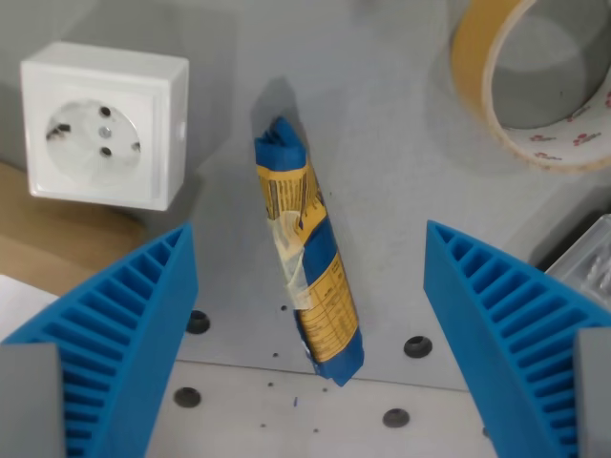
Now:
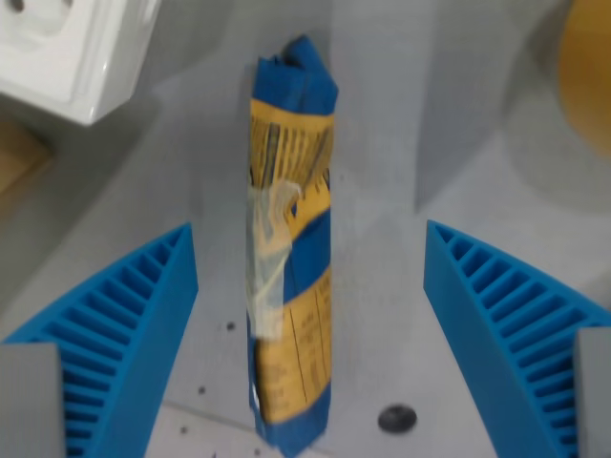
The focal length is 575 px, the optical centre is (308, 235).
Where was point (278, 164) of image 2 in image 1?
[280, 203]
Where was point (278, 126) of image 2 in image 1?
[274, 181]
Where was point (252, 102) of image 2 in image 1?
[257, 167]
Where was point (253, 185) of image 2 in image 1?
[270, 218]
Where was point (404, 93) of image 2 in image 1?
[354, 131]
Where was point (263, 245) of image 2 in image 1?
[284, 252]
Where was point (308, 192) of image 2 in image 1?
[308, 210]
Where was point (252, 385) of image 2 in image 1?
[303, 341]
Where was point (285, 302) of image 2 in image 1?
[309, 284]
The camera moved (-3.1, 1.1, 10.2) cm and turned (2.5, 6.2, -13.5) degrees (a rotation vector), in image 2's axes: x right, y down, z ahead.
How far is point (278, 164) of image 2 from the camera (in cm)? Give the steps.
Same point in image 1: (280, 203)
Lens distortion: small
Corrected for the turn = (280, 203) rotated by (-2.5, -6.2, 13.5) degrees = (223, 215)
Disparity in x = 223 - 278 = -55 px
Pixels from centre = 223 - 308 = -85 px
Depth = (focal length * move right - pixels from centre * move ahead) / disparity = (575 * (-3.1) - (-85) * 10.2) / (-55) = (-1782.5 - (-867)) / (-55) = -915.5 / (-55) = 16.6 cm
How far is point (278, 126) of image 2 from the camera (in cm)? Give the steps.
Same point in image 1: (274, 181)
Lens distortion: small
Corrected for the turn = (274, 181) rotated by (-2.5, -6.2, 13.5) degrees = (222, 192)
Disparity in y = 192 - 126 = 66 px
Pixels from centre = 192 - 235 = -43 px
Depth = (focal length * move down - pixels from centre * move ahead) / disparity = (575 * 1.1 - (-43) * 10.2) / 66 = (632.5 - (-438.6)) / 66 = 1071.1 / 66 = 16.2 cm
